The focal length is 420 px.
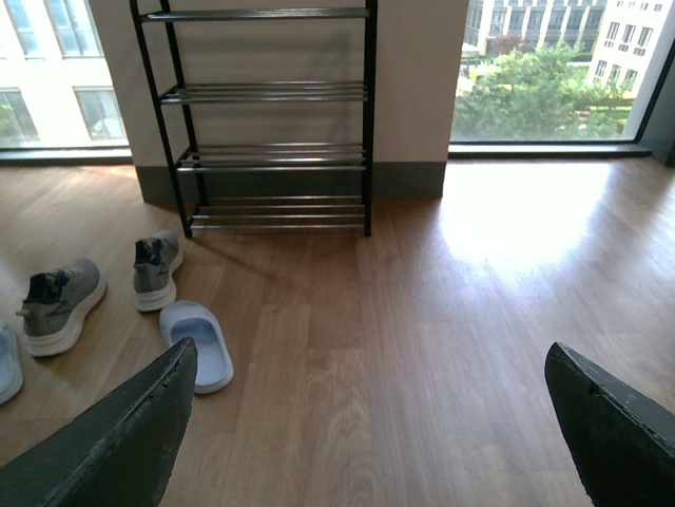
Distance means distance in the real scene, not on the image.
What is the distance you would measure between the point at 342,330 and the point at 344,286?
5.53 inches

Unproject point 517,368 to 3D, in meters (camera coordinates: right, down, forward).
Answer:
(0.323, 0.197, 0.751)

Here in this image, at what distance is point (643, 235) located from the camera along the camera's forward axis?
45.42 inches

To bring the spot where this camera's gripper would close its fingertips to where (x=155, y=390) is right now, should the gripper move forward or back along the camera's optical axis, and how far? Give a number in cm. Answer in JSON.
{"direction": "back", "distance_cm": 2.2}

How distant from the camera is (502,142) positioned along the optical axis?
1631 millimetres

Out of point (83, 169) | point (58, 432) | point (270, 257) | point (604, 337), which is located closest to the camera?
point (58, 432)

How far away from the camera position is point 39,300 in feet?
2.53

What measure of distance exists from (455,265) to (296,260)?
1.275 feet

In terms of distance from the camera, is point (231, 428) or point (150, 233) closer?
point (231, 428)

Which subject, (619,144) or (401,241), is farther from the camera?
(619,144)

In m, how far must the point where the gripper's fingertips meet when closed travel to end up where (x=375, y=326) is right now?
0.76

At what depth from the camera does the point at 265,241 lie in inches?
44.28

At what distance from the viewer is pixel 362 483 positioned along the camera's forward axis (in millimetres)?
589

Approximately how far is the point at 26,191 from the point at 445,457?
151.2 cm

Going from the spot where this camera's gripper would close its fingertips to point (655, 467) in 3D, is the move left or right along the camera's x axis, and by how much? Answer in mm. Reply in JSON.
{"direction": "right", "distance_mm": 44}

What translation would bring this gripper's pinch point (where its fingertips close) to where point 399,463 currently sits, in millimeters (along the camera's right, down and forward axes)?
(82, 277, 512)

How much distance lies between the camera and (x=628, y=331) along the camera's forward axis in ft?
2.71

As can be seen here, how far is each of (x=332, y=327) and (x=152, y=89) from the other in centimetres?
68.7

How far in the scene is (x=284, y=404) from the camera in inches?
27.33

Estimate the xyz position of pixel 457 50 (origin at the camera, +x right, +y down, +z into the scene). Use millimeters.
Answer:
(307, -535, 1071)

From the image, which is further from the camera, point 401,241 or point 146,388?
point 401,241

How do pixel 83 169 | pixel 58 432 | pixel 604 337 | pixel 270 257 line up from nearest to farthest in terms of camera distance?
pixel 58 432, pixel 604 337, pixel 270 257, pixel 83 169

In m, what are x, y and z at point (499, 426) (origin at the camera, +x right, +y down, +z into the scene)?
(0.254, 0.263, 0.656)

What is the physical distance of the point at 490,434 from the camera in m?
0.65

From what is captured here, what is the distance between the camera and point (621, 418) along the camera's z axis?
0.245 feet

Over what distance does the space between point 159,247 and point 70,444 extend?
90.3cm

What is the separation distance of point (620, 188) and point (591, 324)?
0.81 meters
